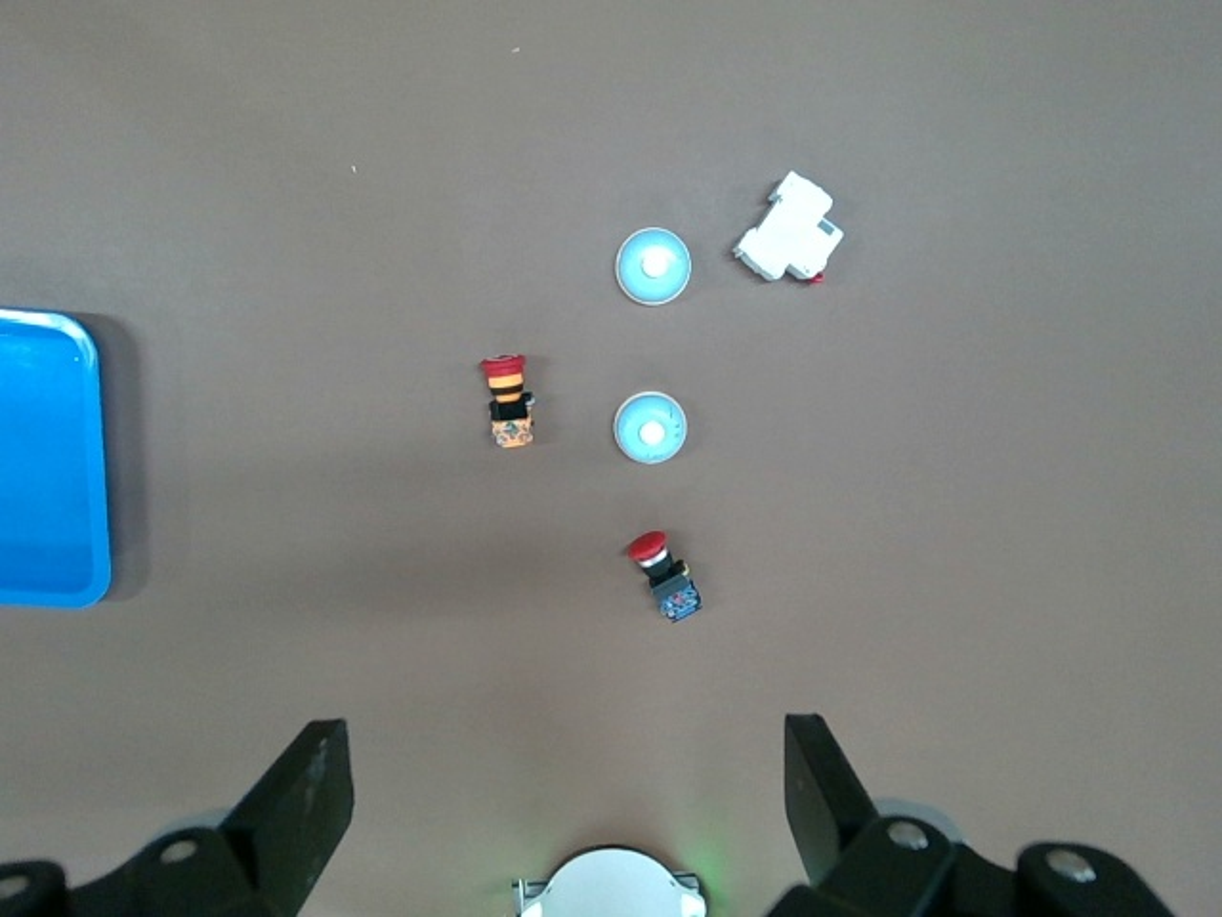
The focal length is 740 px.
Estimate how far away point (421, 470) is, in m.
0.673
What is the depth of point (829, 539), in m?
0.687
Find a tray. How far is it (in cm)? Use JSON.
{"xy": [52, 459], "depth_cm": 66.5}
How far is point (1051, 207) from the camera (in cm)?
63.0
